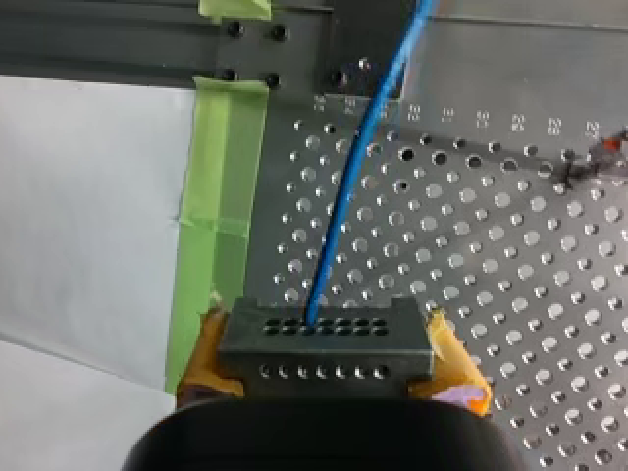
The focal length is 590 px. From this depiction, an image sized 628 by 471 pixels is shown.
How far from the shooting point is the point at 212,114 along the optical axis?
39.2 centimetres

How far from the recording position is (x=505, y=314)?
1.156 ft

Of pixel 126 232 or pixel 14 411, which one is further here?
pixel 14 411

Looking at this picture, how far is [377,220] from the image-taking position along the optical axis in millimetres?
368

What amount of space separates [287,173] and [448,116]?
0.346 feet

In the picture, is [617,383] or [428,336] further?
[617,383]

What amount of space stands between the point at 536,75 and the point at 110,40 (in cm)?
28.2

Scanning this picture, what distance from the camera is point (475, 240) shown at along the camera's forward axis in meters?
0.354

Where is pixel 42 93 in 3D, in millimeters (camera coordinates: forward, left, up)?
(426, 193, 101)

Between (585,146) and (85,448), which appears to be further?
(85,448)

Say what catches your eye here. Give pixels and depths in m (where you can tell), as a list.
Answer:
- blue cable [344,197]
- grey connector [326,334]: 0.117 m

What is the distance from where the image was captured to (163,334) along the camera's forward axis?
41.0 centimetres

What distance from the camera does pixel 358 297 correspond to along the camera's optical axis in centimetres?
37.4

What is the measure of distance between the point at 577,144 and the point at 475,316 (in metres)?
0.115

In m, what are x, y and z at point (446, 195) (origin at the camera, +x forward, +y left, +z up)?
(0.357, -0.080, 0.024)

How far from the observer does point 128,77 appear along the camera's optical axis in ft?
1.353

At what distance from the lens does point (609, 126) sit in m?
0.333

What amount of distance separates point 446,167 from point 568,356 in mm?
131
